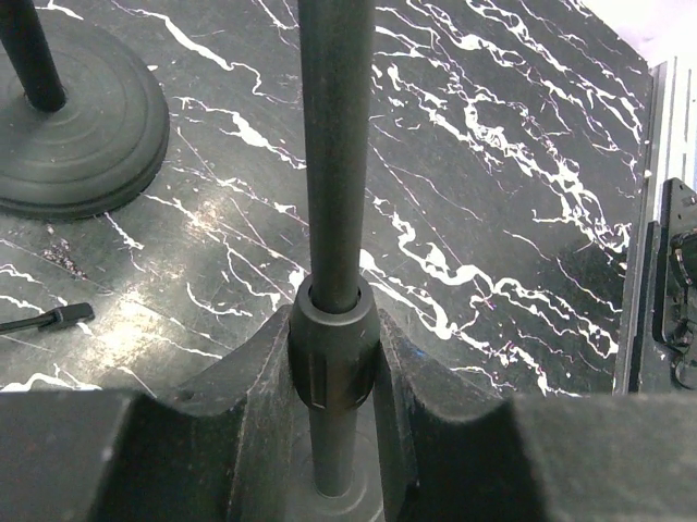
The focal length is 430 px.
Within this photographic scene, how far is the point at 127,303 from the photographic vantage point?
0.732ft

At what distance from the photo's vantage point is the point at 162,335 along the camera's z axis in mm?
226

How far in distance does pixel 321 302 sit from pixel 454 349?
0.717 feet

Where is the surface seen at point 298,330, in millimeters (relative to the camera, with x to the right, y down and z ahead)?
(-11, 17, 110)

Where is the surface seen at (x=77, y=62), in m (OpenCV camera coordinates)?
(-0.140, -0.108, 0.224)

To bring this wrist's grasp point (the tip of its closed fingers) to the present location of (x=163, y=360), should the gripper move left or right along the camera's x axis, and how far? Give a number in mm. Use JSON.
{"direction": "left", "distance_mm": 91}

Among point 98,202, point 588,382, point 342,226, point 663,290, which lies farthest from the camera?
point 663,290

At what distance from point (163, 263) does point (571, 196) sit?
0.36 meters

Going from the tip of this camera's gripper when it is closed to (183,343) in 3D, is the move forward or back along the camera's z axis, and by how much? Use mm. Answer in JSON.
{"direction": "forward", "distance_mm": 80}

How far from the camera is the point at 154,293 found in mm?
229

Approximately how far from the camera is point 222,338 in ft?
0.78

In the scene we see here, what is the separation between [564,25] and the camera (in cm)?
46.1

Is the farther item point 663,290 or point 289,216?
point 663,290

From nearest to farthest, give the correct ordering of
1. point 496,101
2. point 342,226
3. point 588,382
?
point 342,226 < point 588,382 < point 496,101

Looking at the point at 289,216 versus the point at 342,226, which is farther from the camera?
the point at 289,216

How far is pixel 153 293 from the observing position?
229 millimetres

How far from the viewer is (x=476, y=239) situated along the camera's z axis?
1.096 ft

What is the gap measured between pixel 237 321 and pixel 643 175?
46.0cm

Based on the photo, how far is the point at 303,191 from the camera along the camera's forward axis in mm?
281

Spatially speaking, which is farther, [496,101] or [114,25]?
[496,101]

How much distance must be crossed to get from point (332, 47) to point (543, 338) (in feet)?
1.09

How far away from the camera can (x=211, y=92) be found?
271mm

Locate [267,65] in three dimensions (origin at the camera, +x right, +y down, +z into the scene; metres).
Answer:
(-0.050, -0.137, 0.292)

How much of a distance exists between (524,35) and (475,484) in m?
0.50

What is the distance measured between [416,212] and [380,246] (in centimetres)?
4.3

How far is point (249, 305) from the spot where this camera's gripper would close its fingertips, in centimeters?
11.2

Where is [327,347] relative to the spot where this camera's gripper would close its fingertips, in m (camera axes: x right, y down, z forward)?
(-0.002, 0.003, -0.040)
